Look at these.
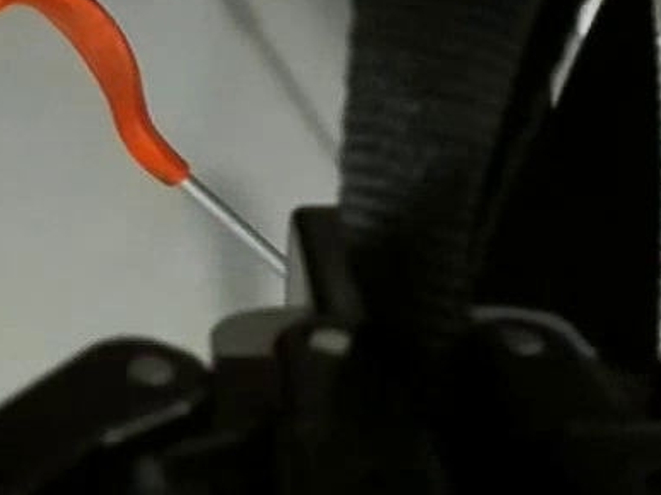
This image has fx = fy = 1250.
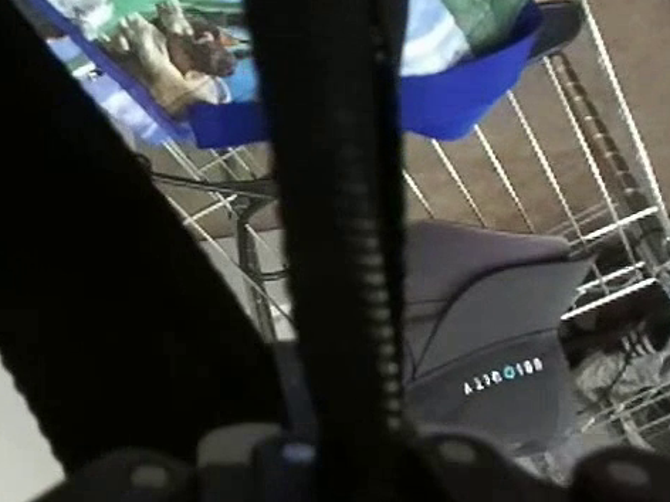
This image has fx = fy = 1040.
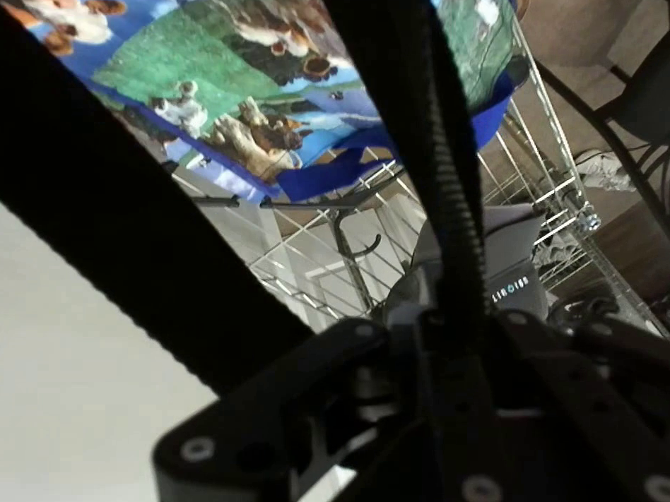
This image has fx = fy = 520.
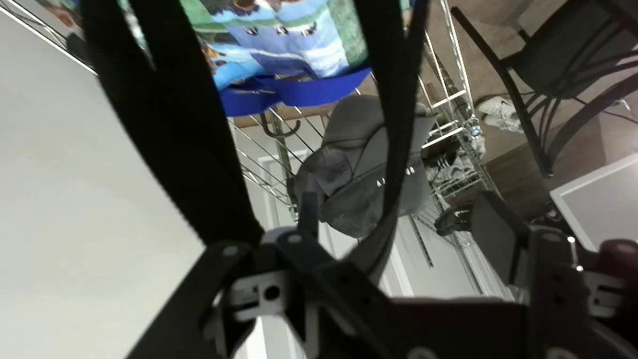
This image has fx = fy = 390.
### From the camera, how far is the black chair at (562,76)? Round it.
Roughly 123 cm.

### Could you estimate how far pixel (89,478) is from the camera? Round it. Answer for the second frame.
It's about 12 cm away.

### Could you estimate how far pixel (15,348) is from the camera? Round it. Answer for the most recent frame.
It's about 48 cm away.

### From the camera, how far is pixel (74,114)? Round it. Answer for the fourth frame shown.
Somewhere near 68 cm.

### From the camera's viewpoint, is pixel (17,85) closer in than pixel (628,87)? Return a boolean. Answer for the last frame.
True

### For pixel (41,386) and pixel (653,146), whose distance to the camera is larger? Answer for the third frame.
Pixel (653,146) lies farther out.

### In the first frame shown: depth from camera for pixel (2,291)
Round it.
Around 90 cm.

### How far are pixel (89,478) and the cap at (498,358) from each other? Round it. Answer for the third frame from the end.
Roughly 80 cm in a straight line.

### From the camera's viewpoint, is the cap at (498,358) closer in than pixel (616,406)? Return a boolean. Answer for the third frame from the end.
True

